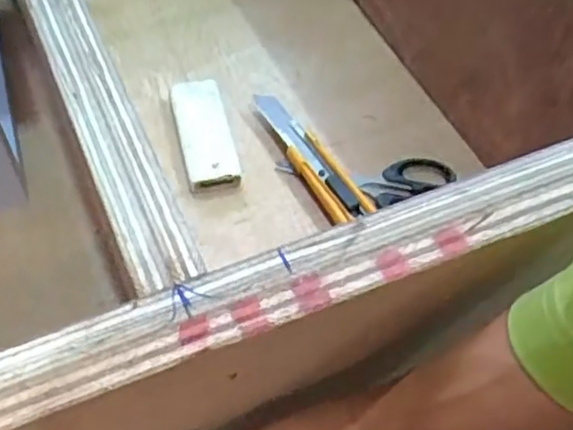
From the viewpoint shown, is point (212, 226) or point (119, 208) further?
point (212, 226)

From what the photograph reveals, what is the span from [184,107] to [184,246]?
0.247 meters

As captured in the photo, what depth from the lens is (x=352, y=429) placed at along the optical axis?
0.311 meters

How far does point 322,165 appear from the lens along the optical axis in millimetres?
485

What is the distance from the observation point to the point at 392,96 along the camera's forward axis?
53.5cm

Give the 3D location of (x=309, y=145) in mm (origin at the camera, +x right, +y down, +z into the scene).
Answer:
(16, -53, 499)

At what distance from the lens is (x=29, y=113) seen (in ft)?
1.635

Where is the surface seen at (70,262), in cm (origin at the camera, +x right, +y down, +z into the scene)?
(-16.1, 3.5, 44.1)

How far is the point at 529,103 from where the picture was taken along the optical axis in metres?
0.440

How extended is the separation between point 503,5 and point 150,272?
310mm

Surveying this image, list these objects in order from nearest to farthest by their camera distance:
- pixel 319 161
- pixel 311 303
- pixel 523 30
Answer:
pixel 311 303
pixel 523 30
pixel 319 161

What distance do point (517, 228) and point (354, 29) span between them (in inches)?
12.76

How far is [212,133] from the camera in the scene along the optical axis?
48.9 cm

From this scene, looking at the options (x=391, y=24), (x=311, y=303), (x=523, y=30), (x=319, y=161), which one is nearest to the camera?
(x=311, y=303)

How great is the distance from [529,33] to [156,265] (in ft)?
0.973

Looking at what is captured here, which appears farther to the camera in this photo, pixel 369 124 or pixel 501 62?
pixel 369 124

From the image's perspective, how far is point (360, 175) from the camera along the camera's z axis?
0.501 m

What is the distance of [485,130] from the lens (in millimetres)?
485

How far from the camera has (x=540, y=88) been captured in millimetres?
430

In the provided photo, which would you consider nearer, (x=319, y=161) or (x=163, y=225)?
(x=163, y=225)

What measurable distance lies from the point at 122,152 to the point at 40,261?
177mm

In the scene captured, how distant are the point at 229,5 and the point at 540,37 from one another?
0.280 meters

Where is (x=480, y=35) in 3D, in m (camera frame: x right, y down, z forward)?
(0.132, -0.122, 0.470)
